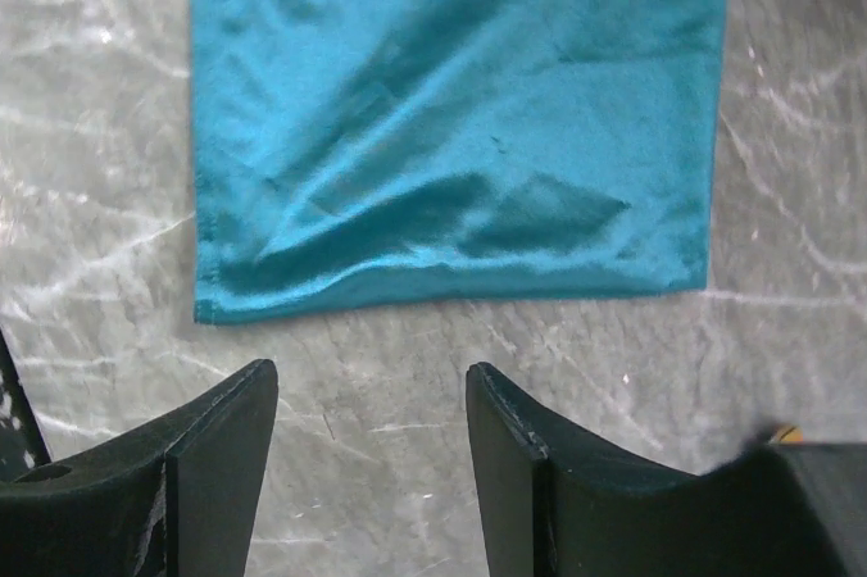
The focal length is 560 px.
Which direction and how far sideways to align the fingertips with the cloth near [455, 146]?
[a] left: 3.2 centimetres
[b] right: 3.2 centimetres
b
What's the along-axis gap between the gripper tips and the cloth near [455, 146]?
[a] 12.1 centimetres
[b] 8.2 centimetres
a
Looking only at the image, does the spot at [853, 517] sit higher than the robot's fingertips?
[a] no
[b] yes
a
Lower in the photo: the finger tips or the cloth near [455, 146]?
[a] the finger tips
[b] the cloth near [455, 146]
a
